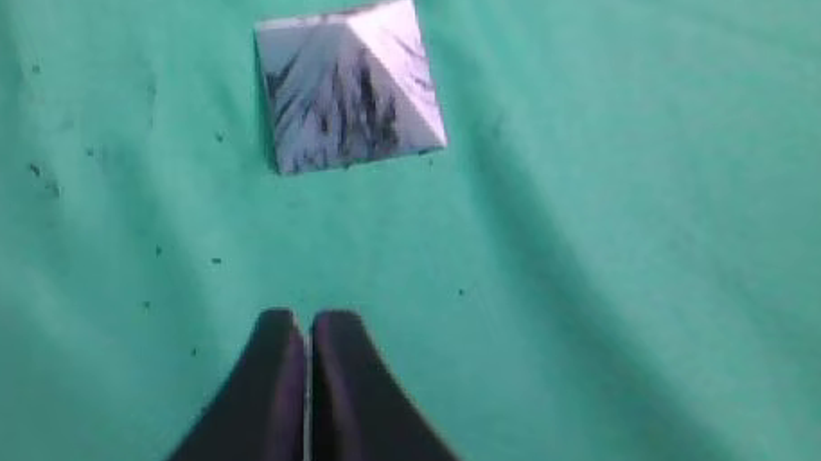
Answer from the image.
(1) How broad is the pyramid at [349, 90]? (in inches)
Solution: 2.4 inches
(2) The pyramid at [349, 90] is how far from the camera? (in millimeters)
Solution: 320 millimeters
